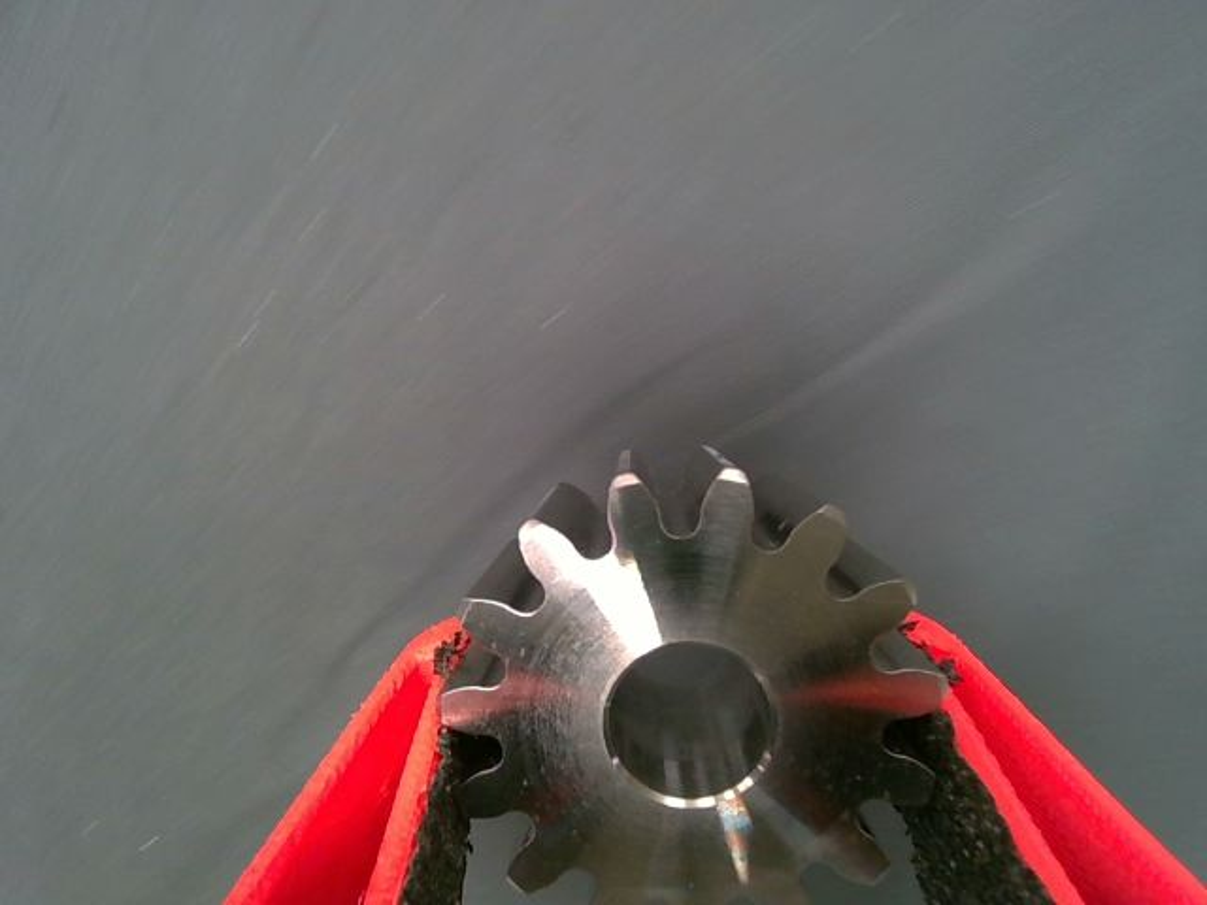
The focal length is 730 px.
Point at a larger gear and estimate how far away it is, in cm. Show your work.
Pixel: (689, 700)
Edges: (502, 680), (942, 680)
Size in pixels = 942 - 502 = 440 px
Physical size: about 4.2 cm
Distance = focal length * physical size / size in pixels = 730 * 4.2 / 440 = 7.0 cm
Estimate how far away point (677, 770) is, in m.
0.071
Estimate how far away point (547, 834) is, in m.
0.070
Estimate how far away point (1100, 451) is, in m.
0.153
